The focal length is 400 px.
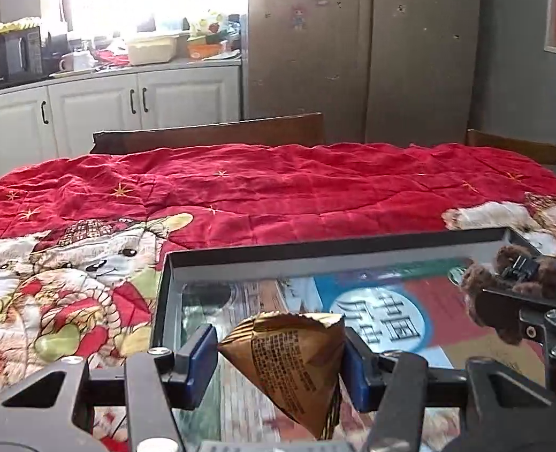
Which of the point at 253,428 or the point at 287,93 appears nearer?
the point at 253,428

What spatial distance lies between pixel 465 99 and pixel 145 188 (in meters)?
1.422

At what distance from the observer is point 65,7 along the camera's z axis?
1771mm

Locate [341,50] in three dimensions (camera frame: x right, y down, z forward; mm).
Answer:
(225, -628, 1315)

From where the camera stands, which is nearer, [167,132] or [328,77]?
[167,132]

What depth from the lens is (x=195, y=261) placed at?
0.304 meters

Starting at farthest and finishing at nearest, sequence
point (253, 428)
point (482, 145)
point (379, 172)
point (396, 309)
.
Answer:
point (482, 145), point (379, 172), point (396, 309), point (253, 428)

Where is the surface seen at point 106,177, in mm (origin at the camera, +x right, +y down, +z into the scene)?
(-231, -67, 501)

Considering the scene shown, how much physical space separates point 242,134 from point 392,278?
525 mm

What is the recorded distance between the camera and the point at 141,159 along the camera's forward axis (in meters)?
0.559

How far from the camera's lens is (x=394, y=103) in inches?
56.19

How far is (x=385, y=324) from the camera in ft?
0.911

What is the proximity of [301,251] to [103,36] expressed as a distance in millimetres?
2020

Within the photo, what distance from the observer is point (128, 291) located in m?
0.315

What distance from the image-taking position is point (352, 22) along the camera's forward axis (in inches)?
49.97

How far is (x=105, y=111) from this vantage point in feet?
5.395
